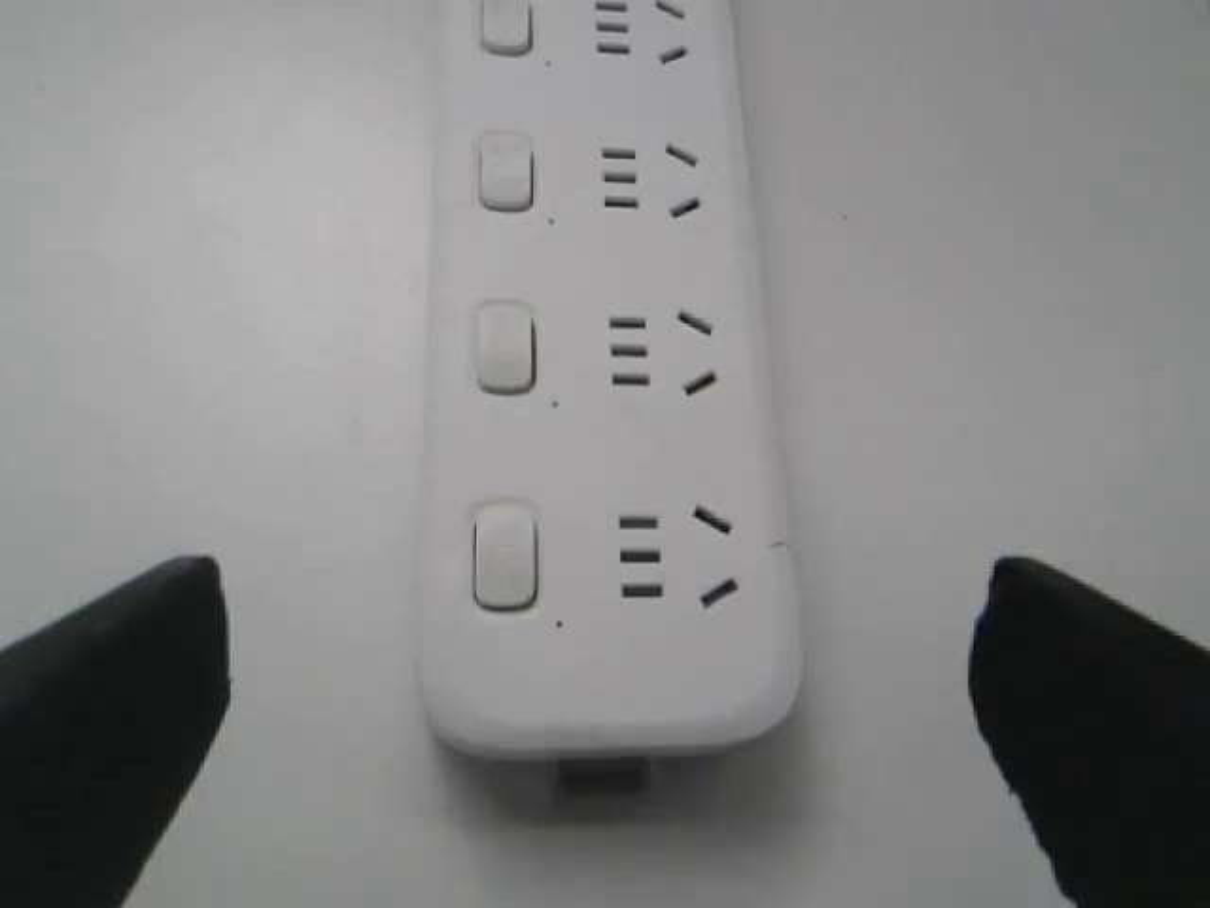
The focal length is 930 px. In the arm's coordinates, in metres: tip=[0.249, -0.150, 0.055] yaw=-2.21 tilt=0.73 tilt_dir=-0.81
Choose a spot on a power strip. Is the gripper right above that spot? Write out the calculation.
Power strip: at (611, 604)
Spot straight below the gripper: (572, 686)
Error right in the picture ≈ 0.006 m
Error up in the picture ≈ 0.015 m
Picture right, in the arm's axes = (cos(yaw), sin(yaw)) = (cos(-2.21), sin(-2.21)) = (-0.597, -0.803)
Picture up, in the arm's axes = (-sin(yaw), cos(yaw)) = (0.803, -0.597)
Move = error right · picture right + error up · picture up = 0.006 · (-0.597, -0.803) + 0.015 · (0.803, -0.597) = (0.008, -0.014) m
New position = tip + move = (0.249, -0.150) + (0.008, -0.014) = (0.257, -0.164) m
Length of the move = √(0.008² + (-0.014)²) = 0.016 m
Lined up (within 0.02 m)? 0.016 < 0.02, so yes
